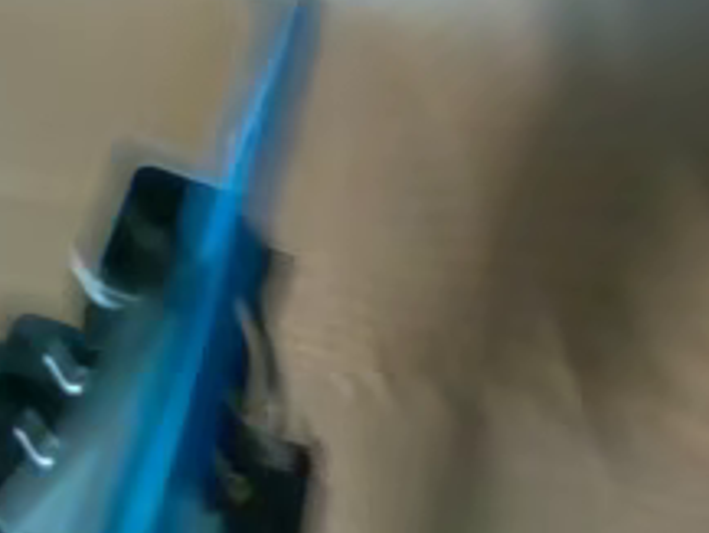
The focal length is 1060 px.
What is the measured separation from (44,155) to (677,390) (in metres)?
0.749

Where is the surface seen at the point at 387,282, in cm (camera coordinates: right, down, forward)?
(1.6, 0.8, 51.1)

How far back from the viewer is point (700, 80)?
28.4 centimetres

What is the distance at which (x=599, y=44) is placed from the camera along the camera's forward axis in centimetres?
34.0

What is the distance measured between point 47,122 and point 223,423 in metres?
0.739

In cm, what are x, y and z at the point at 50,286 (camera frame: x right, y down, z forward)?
(-26.4, 1.7, 92.6)

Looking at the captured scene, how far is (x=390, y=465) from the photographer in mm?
473

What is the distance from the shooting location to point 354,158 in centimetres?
59.5

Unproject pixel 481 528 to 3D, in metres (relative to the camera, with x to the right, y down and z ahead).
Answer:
(0.045, 0.093, 0.375)

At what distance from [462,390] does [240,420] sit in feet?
0.538

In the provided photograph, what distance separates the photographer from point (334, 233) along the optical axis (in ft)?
2.011

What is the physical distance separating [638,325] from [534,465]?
7.0 centimetres

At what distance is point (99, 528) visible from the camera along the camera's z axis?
22.8cm

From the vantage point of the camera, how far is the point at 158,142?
95.6 centimetres

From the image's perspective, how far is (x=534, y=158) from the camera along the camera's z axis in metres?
0.374

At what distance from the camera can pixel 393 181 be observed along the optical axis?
20.46 inches

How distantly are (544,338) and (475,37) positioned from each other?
15.2 cm
